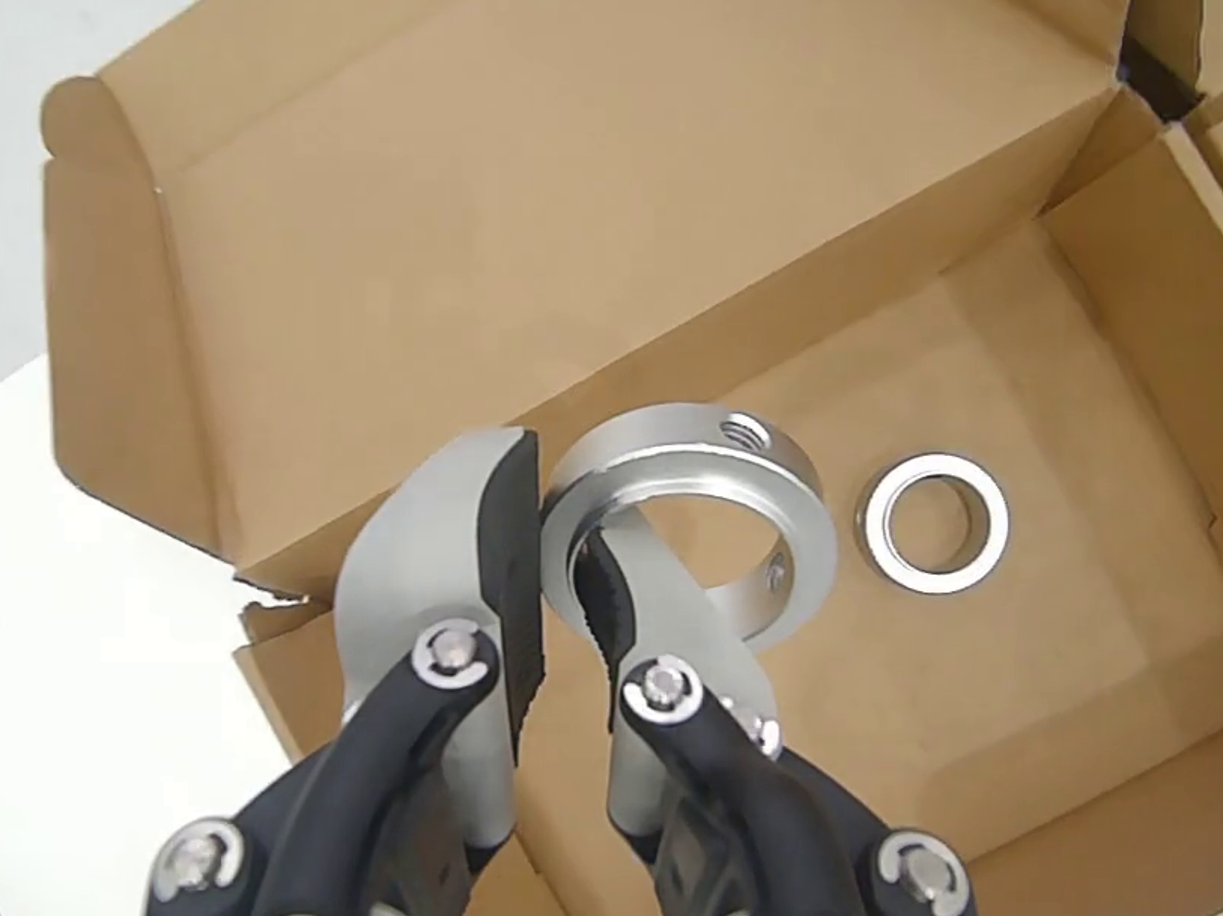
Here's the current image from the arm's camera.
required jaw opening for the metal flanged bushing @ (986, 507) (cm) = 5.1
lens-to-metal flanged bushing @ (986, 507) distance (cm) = 25.2
